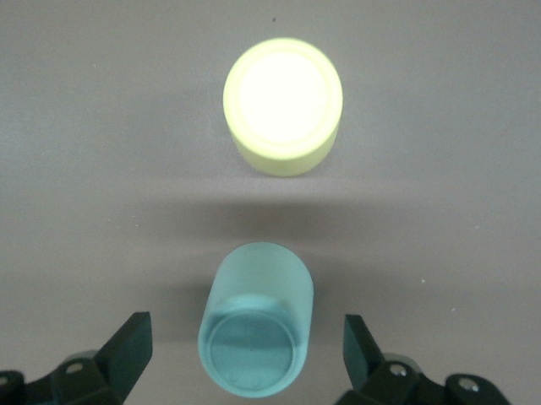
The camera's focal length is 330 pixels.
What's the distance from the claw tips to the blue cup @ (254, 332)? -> 0.2 in.
